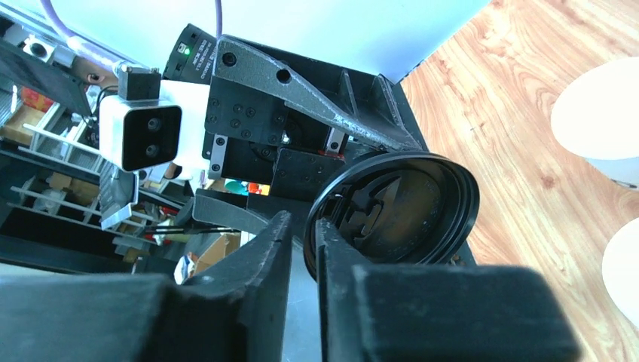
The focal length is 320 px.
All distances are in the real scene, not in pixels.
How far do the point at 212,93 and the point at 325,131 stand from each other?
0.271 ft

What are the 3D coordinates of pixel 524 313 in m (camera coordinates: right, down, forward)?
(0.020, 0.013, 0.031)

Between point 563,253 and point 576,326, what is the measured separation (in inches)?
2.80

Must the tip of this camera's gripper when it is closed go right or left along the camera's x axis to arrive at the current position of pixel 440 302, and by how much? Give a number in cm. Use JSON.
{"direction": "right", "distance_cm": 1.8}

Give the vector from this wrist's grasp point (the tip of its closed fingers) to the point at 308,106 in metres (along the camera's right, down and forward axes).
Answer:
(0.002, -0.056, 0.020)

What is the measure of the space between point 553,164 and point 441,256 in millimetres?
293

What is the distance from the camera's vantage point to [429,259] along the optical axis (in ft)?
0.597

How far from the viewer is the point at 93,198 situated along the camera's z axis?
3.926m

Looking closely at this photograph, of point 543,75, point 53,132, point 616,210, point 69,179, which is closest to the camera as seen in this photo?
point 616,210

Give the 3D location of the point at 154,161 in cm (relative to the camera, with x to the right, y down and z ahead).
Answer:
(-10.5, -1.1, 20.9)

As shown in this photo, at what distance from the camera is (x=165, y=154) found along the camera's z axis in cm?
21.4

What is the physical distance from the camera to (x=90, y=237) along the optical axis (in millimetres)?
3979

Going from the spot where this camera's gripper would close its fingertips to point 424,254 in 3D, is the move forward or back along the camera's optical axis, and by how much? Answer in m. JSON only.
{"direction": "forward", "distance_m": 0.033}

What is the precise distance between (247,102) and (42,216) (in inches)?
187.83

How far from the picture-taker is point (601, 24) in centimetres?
39.2

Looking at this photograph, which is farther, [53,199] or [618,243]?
[53,199]

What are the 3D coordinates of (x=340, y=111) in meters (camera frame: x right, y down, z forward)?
(0.012, -0.034, 0.162)

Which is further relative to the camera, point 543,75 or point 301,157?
point 543,75

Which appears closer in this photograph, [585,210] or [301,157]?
[301,157]

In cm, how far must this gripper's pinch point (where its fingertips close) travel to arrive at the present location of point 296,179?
8.6

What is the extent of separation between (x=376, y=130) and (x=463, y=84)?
45.0 cm

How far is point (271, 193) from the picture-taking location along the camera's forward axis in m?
0.236

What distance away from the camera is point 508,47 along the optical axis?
48.5 cm

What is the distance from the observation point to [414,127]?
58.4 centimetres

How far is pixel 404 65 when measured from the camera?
0.711m

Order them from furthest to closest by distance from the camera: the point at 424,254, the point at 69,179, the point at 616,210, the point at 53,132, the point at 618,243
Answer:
the point at 69,179, the point at 53,132, the point at 616,210, the point at 618,243, the point at 424,254

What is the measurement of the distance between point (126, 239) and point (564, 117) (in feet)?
15.702
